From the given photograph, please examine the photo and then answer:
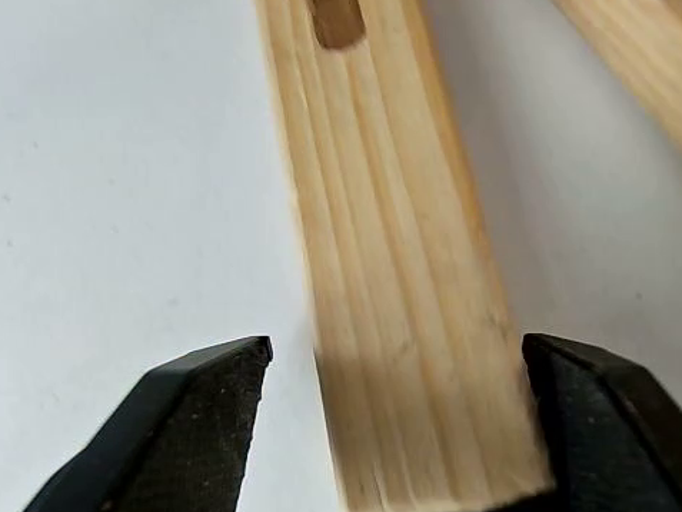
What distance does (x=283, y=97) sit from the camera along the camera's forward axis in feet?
0.380

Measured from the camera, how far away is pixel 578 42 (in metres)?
0.127

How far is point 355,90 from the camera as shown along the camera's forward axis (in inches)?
4.49

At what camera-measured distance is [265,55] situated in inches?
4.80

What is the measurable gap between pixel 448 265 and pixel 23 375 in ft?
0.355

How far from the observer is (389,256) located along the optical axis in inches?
3.67

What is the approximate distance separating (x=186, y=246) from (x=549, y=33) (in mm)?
118

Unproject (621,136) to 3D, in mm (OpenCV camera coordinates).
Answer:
(74, -31, 114)

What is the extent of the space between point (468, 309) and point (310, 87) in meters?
0.068

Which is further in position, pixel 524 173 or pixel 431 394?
pixel 524 173

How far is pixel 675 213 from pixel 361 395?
0.090 metres

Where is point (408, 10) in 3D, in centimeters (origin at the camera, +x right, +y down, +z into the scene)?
(1.7, -6.1, 11.7)

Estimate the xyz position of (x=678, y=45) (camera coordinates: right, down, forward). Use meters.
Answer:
(0.074, -0.046, 0.095)

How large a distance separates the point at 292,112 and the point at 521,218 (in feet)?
0.207

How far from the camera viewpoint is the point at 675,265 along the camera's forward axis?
0.098m

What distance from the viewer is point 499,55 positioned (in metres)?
0.131

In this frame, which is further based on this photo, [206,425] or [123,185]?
[123,185]

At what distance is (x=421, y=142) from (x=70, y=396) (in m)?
0.104

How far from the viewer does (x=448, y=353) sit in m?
0.081

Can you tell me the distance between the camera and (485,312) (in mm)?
83

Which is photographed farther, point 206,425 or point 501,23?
point 501,23
